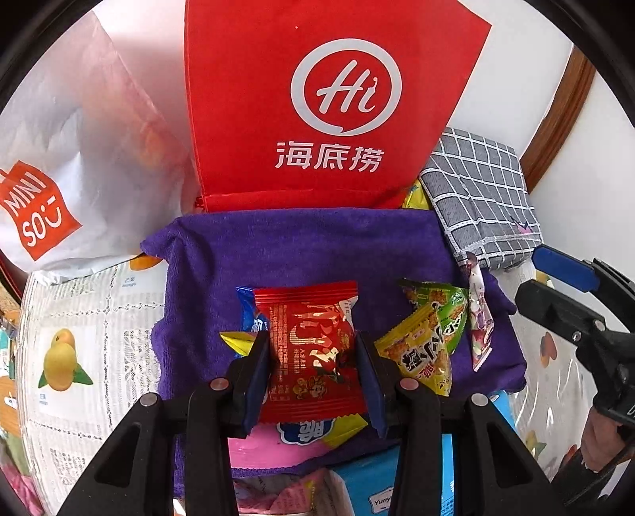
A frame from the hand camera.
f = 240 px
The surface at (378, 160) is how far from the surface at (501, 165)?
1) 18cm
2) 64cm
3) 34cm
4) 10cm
3

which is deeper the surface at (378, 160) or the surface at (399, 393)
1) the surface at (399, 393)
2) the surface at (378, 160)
2

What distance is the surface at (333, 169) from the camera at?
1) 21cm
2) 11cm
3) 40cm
1

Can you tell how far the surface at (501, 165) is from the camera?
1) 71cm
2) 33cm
2

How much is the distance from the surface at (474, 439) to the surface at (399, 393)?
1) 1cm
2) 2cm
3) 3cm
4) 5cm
3

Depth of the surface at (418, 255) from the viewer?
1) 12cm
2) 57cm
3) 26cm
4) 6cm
3

